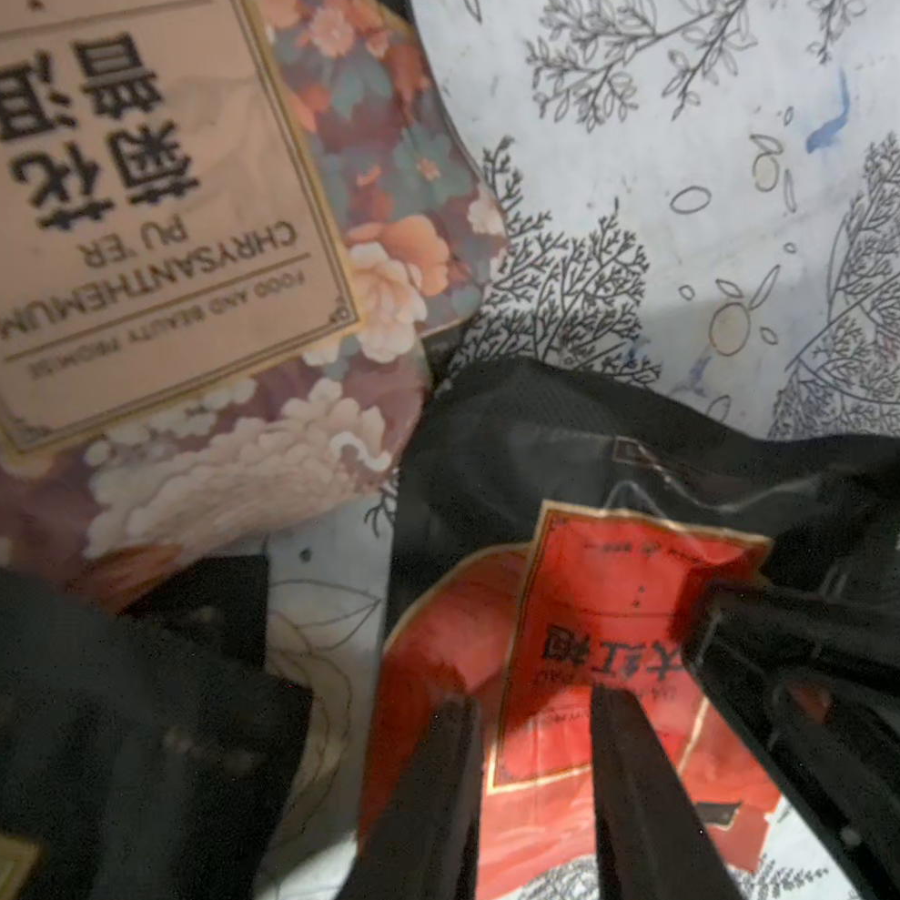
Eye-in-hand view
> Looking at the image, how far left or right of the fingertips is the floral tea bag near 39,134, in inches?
left: 1.7 in
